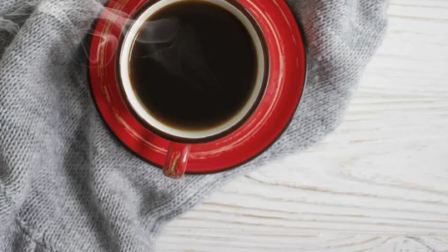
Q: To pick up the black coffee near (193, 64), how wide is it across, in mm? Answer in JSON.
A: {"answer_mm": 82}
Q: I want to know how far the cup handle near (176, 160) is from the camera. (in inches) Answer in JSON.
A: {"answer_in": 18.7}
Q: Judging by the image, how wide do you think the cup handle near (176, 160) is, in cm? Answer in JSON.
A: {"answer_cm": 1.4}
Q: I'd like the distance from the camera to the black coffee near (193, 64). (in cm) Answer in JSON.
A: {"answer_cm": 50.6}
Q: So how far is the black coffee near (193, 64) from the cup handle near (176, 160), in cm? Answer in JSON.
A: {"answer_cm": 6.9}
